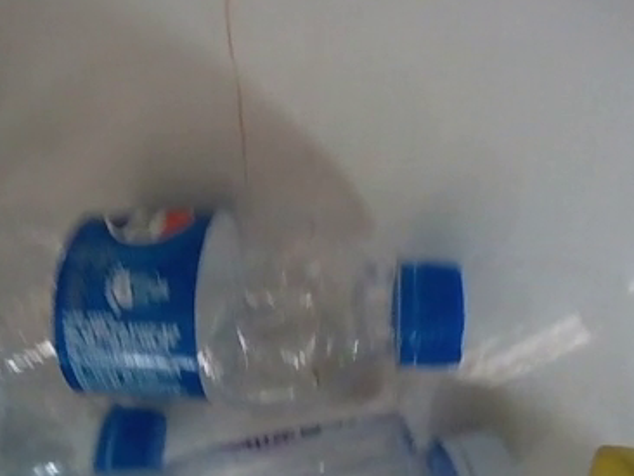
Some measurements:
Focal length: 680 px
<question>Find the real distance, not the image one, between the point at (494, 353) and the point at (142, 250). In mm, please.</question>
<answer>116 mm</answer>
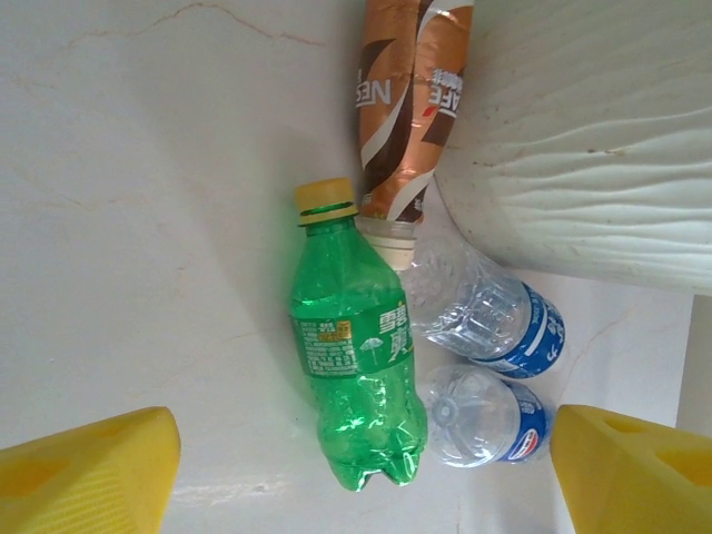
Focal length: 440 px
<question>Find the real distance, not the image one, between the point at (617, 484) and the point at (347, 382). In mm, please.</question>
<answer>151 mm</answer>
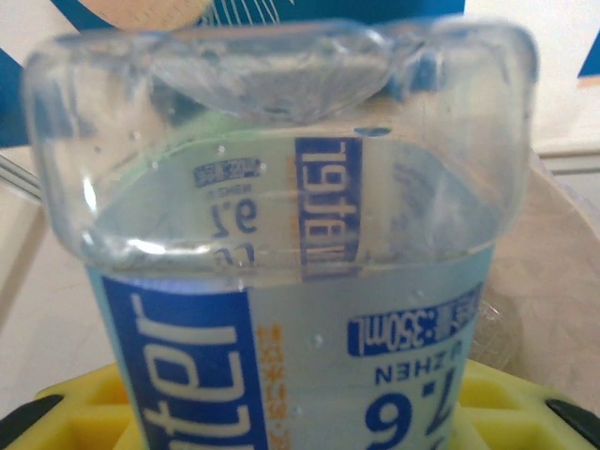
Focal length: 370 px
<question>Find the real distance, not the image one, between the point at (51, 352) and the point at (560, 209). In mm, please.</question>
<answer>714 mm</answer>
